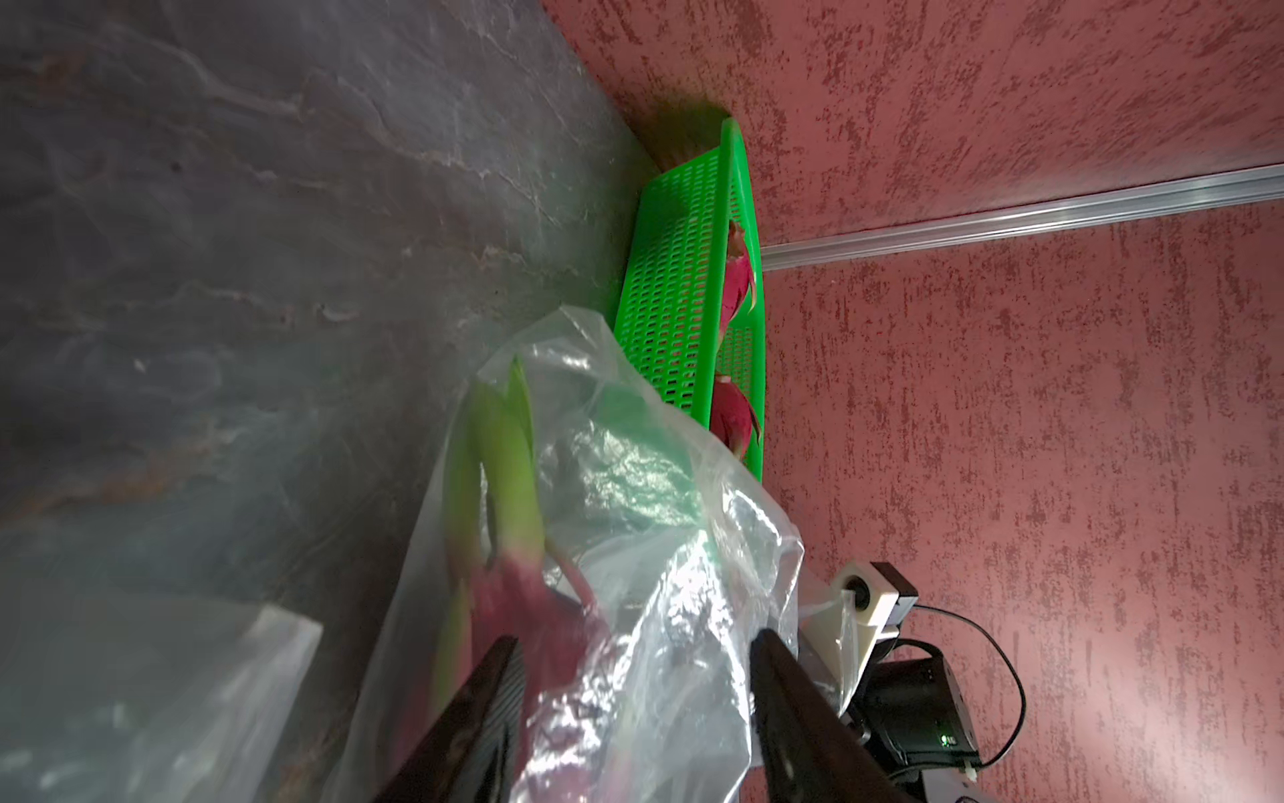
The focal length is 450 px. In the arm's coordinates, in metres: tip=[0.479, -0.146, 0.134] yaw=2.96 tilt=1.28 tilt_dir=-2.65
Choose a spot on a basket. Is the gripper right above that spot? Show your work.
Basket: pixel (671, 299)
Going straight down, the gripper lands at: (274, 602)
Gap right in the picture ≈ 0.215 m
Gap up in the picture ≈ 0.160 m
Picture right, in the arm's axes = (cos(yaw), sin(yaw)) = (cos(2.96), sin(2.96)) = (-0.984, 0.181)
Picture up, in the arm's axes = (-sin(yaw), cos(yaw)) = (-0.181, -0.984)
Move = gap right × picture right + gap up × picture up = 0.215 × (-0.984, 0.181) + 0.160 × (-0.181, -0.984) = (-0.241, -0.119) m
New position = tip + move = (0.479, -0.146) + (-0.241, -0.119) = (0.238, -0.265) m
Distance to move = √((-0.241)² + (-0.119)²) = 0.269 m
Lined up (within 0.02 m)? 0.269 ≥ 0.02, so no
